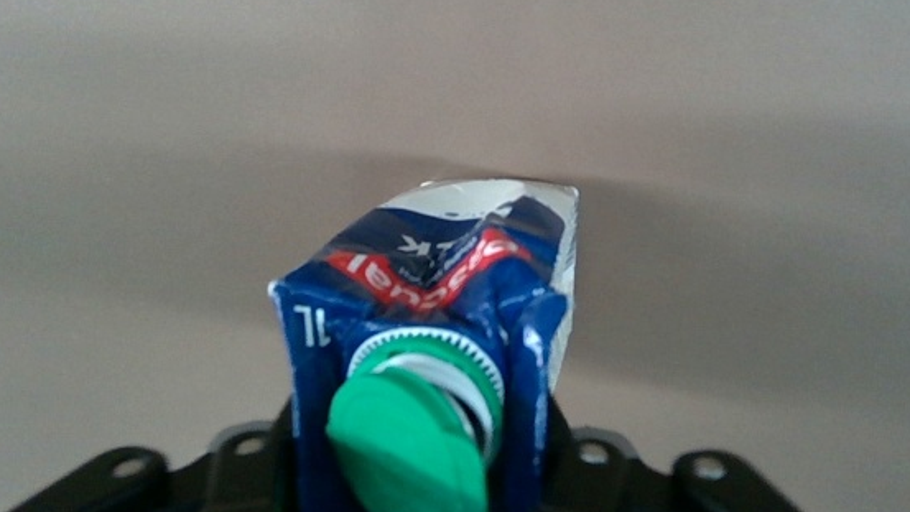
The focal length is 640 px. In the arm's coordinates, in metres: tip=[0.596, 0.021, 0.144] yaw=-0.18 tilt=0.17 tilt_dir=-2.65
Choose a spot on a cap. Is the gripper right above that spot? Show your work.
Cap: at (412, 451)
Spot straight below the gripper: (431, 397)
Offset right in the image ≈ 0.008 m (measured in the arm's xy plane; from this camera angle, the point appears left of the landing spot)
Offset up in the image ≈ 0.024 m (measured in the arm's xy plane; from this camera angle, the point appears below the landing spot)
Image right, in the arm's axes = (cos(yaw), sin(yaw)) = (cos(-0.18), sin(-0.18)) = (0.984, -0.179)
Image up, in the arm's axes = (-sin(yaw), cos(yaw)) = (0.179, 0.984)
Move = offset right × image right + offset up × image up = 0.008 × (0.984, -0.179) + 0.024 × (0.179, 0.984) = (0.012, 0.022) m
Goal = tip + move = (0.596, 0.021) + (0.012, 0.022) = (0.608, 0.043) m
Distance to move = √(0.012² + 0.022²) = 0.025 m
Lined up (within 0.02 m)? 0.025 ≥ 0.02, so no
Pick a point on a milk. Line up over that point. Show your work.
Milk: at (436, 279)
Spot straight below the gripper: (431, 397)
Offset right in the image ≈ 0.007 m
Offset up in the image ≈ 0.042 m
Image right, in the arm's axes = (cos(yaw), sin(yaw)) = (cos(-0.18), sin(-0.18)) = (0.984, -0.179)
Image up, in the arm's axes = (-sin(yaw), cos(yaw)) = (0.179, 0.984)
Move = offset right × image right + offset up × image up = 0.007 × (0.984, -0.179) + 0.042 × (0.179, 0.984) = (0.014, 0.040) m
Goal = tip + move = (0.596, 0.021) + (0.014, 0.040) = (0.610, 0.061) m
Distance to move = √(0.014² + 0.040²) = 0.042 m
Lined up already (within 0.02 m)? 0.042 ≥ 0.02, so no
